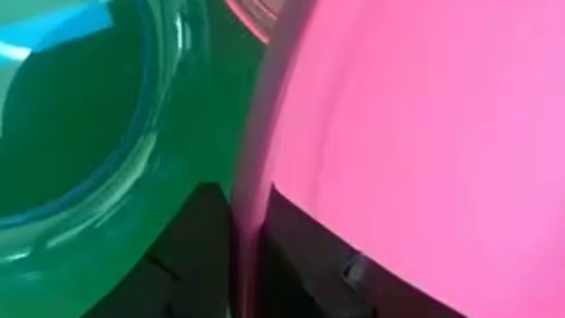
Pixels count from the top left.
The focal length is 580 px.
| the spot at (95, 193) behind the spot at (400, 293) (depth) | 5 inches |
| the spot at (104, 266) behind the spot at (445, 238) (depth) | 2 inches |
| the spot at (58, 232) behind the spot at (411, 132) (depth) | 2 inches |
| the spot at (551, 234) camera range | 7 inches |
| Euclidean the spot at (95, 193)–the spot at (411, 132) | 5 inches |
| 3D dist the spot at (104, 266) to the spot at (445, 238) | 5 inches |
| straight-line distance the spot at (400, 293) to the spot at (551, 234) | 5 inches |
